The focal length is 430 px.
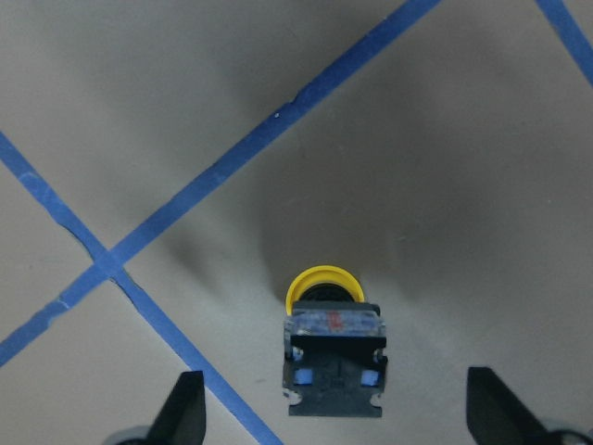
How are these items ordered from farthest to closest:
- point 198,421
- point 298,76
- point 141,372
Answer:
1. point 141,372
2. point 298,76
3. point 198,421

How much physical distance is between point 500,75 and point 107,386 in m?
0.250

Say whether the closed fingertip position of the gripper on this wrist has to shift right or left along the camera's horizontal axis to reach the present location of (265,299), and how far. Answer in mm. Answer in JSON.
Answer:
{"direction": "left", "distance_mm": 30}

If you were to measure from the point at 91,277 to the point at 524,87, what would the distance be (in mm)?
230

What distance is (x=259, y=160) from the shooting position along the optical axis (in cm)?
20.7

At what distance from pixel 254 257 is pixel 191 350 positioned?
0.196 ft

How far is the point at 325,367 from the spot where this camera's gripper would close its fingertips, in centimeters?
1.8

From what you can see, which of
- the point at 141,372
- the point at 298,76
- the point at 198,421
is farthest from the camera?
the point at 141,372

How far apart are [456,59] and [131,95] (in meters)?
0.153

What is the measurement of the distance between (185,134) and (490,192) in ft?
0.492

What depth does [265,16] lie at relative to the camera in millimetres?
197

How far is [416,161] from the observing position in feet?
0.680

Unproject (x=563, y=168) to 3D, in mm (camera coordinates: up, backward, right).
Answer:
(27, -208, 128)

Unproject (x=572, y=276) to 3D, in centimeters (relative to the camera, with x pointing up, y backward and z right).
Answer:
(-2.7, -21.7, 13.8)

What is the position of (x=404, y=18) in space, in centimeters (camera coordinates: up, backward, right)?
(9.5, -19.7, 4.8)

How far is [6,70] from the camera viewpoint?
20.0 cm

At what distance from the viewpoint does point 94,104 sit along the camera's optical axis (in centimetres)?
20.3

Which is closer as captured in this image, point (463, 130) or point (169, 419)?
point (169, 419)

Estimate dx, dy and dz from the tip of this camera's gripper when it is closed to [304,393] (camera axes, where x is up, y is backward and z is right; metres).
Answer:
(0.000, 0.014, -0.011)

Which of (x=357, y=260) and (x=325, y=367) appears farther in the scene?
(x=357, y=260)

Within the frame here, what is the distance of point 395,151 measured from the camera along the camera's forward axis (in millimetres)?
206

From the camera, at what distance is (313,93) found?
7.96 inches

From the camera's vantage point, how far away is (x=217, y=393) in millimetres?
226

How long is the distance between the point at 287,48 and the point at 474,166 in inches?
4.14

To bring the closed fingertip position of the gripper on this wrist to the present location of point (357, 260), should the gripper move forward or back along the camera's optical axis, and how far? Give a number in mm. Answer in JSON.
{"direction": "forward", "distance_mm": 55}

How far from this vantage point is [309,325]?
0.153m

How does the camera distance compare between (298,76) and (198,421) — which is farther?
(298,76)
